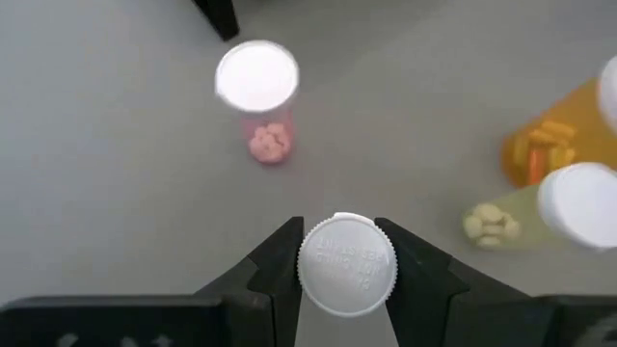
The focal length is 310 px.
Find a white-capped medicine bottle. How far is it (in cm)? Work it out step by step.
Location: (348, 265)
Edge pixels: (316, 225), (377, 306)
Apparent span = sqrt((377 - 316)^2 + (306 - 225)^2) = 101 px
True span: about 2.6 cm
Distance from the camera = focal length * true span / apparent span = 310 * 2.6 / 101 = 8.0 cm
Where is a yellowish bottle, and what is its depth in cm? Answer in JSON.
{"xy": [569, 208], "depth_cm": 9.8}
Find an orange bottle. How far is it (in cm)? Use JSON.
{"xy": [549, 145], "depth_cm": 14.0}
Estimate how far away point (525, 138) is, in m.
0.155
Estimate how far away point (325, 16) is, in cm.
19.3
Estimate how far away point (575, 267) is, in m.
0.157
